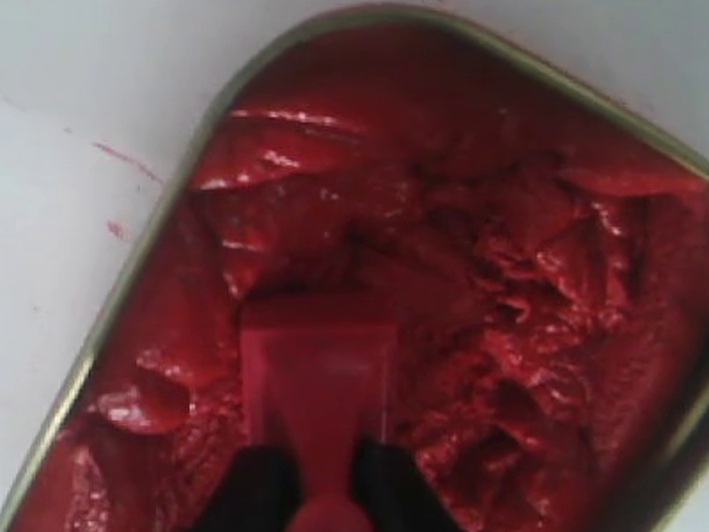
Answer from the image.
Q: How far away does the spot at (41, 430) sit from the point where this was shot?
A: 16.1 cm
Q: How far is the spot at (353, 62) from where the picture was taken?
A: 11.5 cm
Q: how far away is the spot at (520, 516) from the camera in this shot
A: 12.7 cm
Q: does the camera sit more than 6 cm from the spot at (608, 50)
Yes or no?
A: yes
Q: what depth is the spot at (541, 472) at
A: 12.7 cm
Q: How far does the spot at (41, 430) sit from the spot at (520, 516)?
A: 8.9 cm
